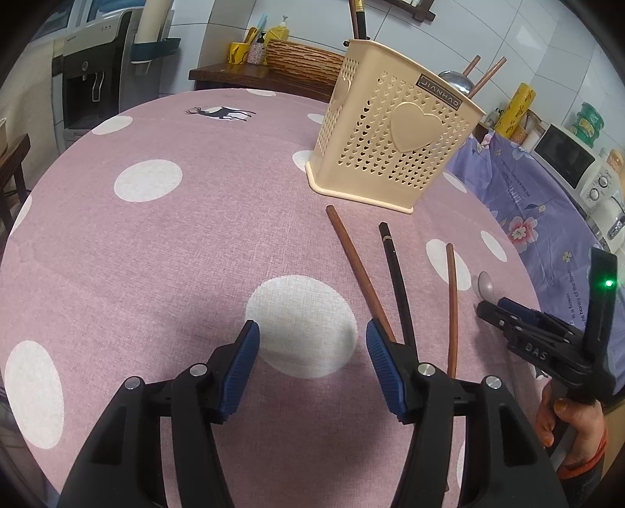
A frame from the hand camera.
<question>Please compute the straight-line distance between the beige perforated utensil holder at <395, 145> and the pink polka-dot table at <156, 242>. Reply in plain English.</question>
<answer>The distance is about 0.213 m.</answer>
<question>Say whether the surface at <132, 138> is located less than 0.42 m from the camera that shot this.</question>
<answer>Yep</answer>
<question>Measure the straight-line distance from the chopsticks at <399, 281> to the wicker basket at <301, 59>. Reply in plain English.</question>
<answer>About 0.751 m apart.</answer>
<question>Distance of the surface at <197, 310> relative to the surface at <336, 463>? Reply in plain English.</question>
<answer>About 0.115 m, straight-line.</answer>
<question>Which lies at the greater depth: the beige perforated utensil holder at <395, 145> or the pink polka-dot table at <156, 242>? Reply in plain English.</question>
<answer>The beige perforated utensil holder is the farther one.</answer>
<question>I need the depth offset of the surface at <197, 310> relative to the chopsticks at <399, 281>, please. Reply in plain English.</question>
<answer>About -0.060 m.</answer>
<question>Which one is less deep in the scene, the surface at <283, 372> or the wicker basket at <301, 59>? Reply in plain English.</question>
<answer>The surface at <283, 372> is closer to the camera.</answer>
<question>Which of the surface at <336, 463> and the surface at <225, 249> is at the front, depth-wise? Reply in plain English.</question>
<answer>Should be the surface at <336, 463>.</answer>
